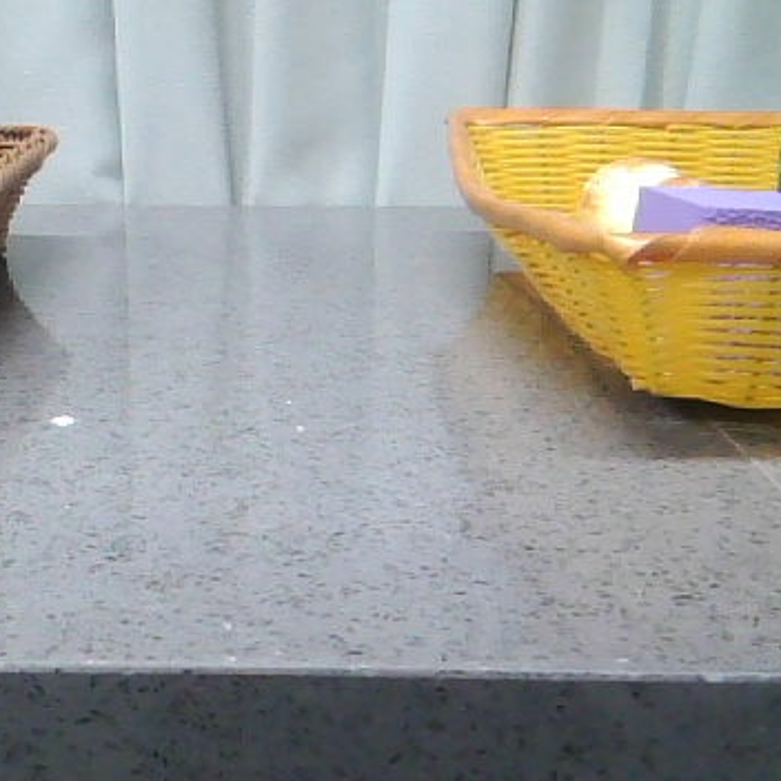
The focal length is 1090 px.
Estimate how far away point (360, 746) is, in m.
0.257
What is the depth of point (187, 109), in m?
0.802
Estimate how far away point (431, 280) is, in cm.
85.0
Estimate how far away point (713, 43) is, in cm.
78.4
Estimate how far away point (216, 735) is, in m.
0.257
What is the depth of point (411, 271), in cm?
84.9
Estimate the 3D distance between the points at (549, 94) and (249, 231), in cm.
24.3
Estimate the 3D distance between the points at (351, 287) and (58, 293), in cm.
23.2
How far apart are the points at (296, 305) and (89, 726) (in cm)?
64.5
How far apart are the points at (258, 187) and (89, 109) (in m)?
0.138
